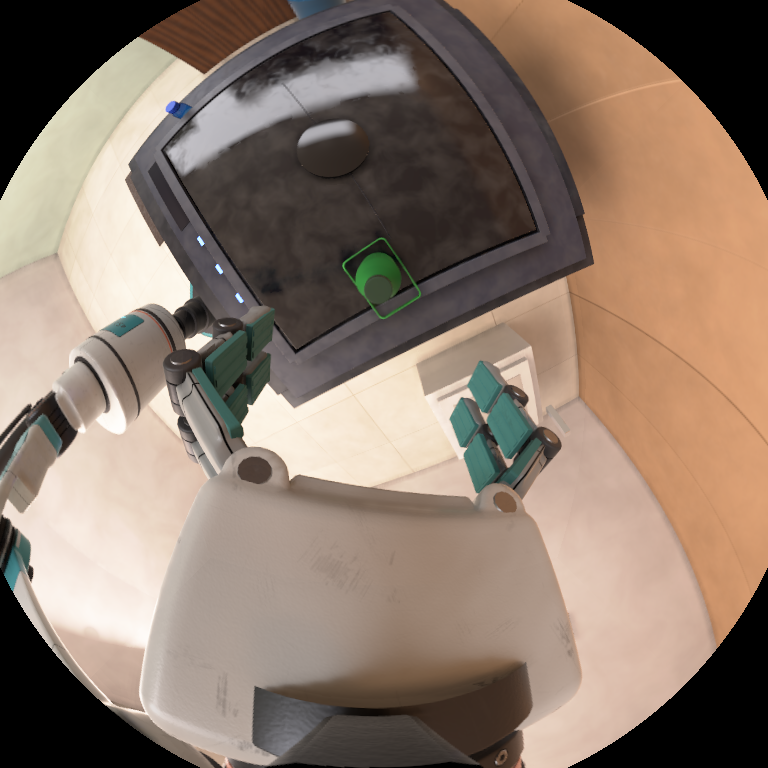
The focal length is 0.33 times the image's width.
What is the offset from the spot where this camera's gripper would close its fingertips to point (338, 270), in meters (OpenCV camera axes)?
(-0.073, -0.192, 0.271)

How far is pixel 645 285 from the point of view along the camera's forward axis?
60.5 centimetres

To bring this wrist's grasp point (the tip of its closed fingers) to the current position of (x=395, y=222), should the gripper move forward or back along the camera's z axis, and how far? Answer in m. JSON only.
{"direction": "forward", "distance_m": 0.227}

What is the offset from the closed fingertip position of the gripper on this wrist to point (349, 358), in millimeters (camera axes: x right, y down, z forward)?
(-67, -46, 398)

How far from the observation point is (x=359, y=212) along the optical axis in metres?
0.364

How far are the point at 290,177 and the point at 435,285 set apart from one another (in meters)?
0.330

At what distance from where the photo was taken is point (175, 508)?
1.533 metres

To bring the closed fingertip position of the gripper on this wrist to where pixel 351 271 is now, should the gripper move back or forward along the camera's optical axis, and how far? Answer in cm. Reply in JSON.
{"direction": "forward", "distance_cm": 27.3}

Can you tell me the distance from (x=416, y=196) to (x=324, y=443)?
181.1cm

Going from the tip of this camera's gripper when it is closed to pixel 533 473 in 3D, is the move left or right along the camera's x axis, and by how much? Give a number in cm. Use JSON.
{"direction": "right", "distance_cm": 6.1}

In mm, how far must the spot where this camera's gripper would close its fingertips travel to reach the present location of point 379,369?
1415

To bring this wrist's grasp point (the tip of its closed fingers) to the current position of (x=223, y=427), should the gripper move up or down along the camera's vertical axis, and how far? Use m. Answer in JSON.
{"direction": "down", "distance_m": 0.020}

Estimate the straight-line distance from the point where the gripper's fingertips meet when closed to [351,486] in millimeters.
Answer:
98

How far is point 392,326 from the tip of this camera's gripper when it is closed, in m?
0.377

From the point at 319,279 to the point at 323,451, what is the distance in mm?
1731

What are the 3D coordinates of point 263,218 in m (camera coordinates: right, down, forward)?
(-0.214, -0.294, 0.355)

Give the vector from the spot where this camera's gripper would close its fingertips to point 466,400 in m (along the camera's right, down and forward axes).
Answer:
(0.059, 0.019, 0.008)

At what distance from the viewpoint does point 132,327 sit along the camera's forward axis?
465 mm

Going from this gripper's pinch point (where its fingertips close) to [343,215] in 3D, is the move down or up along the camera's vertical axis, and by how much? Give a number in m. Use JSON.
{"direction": "up", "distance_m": 0.276}

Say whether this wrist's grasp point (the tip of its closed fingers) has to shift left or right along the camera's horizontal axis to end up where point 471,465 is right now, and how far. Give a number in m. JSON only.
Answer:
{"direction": "right", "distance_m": 0.055}
